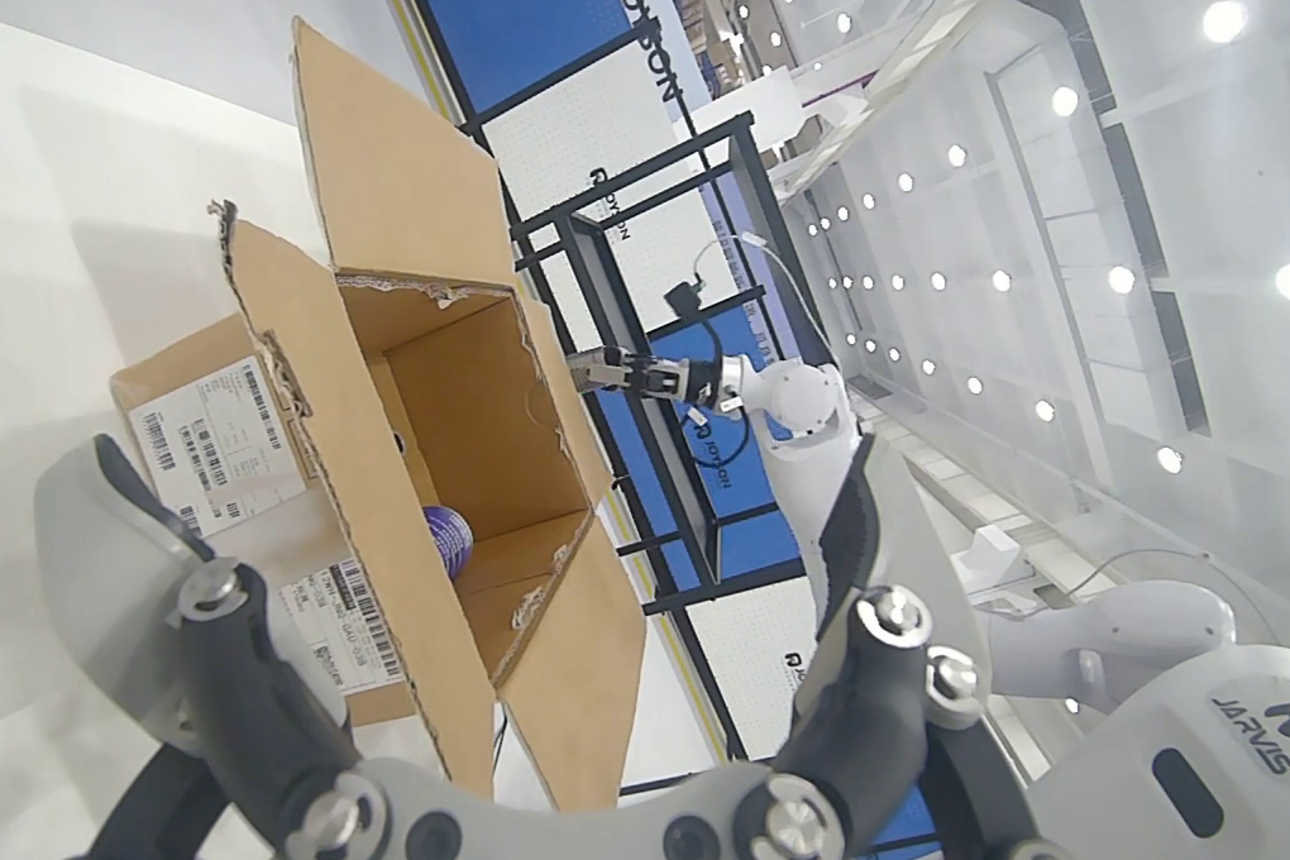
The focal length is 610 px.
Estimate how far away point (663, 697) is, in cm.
315.9
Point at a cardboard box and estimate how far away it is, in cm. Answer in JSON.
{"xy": [417, 380], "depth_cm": 61.9}
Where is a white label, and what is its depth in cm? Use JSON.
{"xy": [215, 445], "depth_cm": 31.7}
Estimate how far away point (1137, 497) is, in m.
4.55
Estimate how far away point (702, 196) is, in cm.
307.9
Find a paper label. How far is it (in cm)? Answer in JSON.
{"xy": [328, 607], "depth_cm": 31.7}
